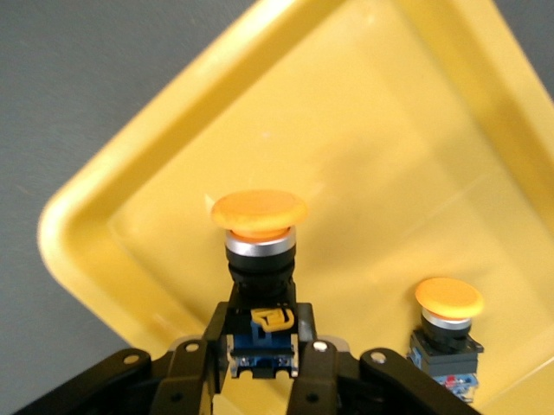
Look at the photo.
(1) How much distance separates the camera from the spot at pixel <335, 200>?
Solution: 20.8 centimetres.
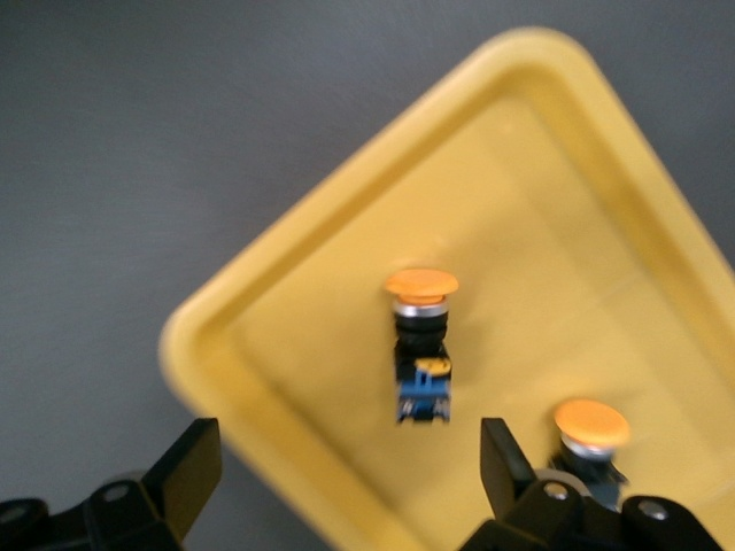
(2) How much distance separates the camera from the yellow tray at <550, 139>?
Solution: 23.4 centimetres.
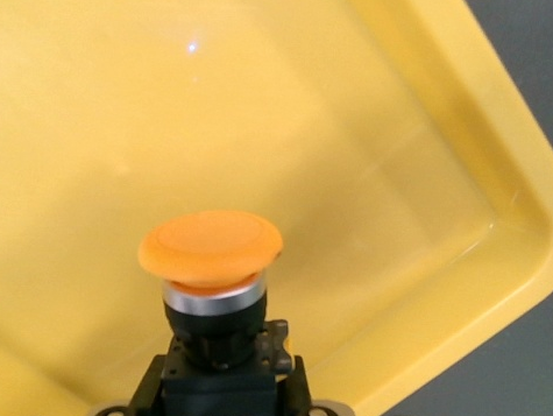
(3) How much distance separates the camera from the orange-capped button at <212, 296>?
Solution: 11.9 centimetres.
